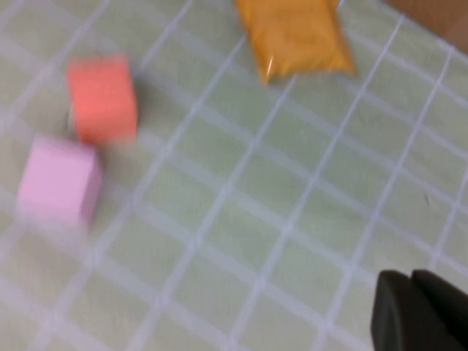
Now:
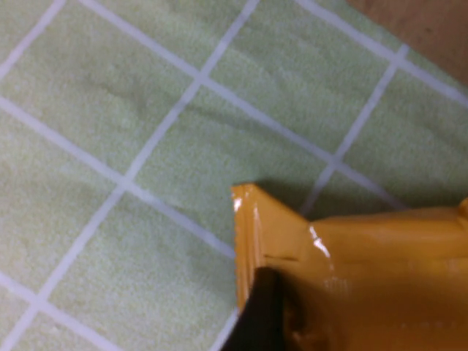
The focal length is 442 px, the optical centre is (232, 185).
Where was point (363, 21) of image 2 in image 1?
out of view
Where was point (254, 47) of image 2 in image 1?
out of view
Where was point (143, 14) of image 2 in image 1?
out of view
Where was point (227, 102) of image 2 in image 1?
out of view
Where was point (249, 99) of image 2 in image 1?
out of view
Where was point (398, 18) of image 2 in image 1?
out of view
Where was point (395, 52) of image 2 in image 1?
out of view
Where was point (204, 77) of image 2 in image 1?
out of view
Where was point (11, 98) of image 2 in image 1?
out of view
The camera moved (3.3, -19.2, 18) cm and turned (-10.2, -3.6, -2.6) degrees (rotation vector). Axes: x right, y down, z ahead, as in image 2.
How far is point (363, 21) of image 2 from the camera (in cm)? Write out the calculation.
Same point in image 1: out of view, so can't triangulate
Depth by eye ≈ 16.1 cm
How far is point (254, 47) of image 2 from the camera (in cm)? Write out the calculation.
Same point in image 1: out of view, so can't triangulate
Depth by eye ≈ 15.4 cm
